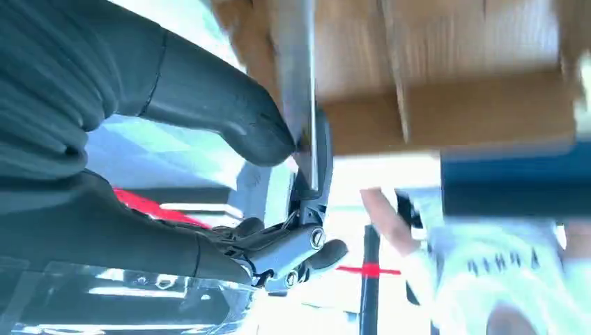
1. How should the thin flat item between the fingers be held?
pinched gently, without bending it
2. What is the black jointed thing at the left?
a robotic hand
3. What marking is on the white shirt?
a row of dark letters
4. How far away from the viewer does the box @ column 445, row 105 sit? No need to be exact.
About 242mm.
